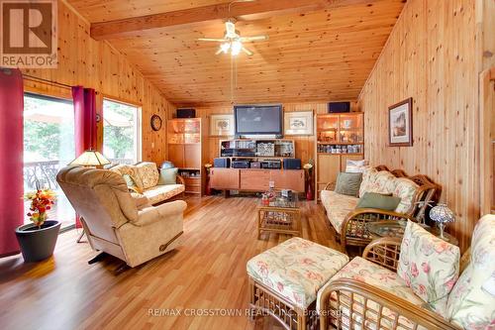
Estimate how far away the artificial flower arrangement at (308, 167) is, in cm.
512.5
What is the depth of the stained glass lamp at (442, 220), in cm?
153.2
